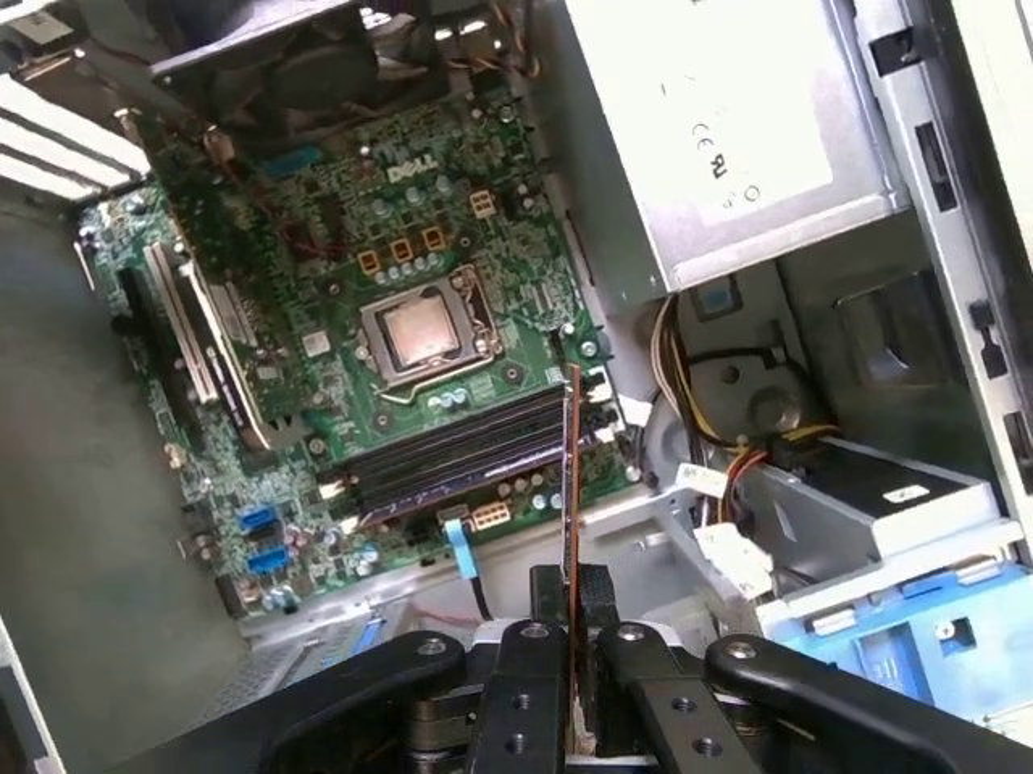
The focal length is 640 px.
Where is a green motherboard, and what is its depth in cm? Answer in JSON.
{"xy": [378, 282], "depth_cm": 34.0}
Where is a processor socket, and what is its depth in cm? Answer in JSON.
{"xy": [428, 331], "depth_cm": 34.1}
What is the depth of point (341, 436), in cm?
35.0
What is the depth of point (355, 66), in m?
0.24
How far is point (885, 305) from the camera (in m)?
0.20
